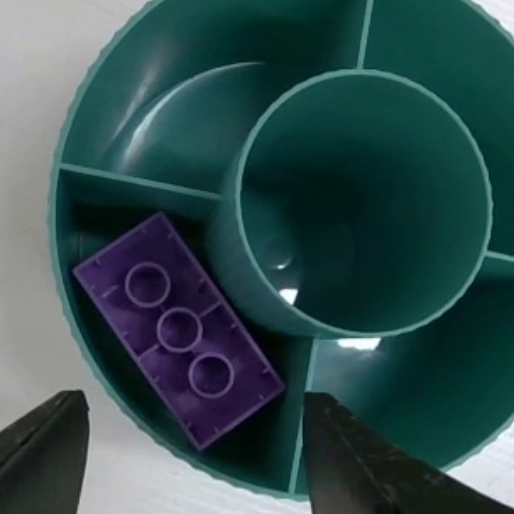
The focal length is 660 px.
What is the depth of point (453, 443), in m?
0.187
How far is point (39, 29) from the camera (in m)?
0.255
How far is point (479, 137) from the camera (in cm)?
20.4
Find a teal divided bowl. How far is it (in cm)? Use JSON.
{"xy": [340, 131], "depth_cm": 18.1}
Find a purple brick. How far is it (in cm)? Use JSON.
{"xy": [180, 328], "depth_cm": 19.4}
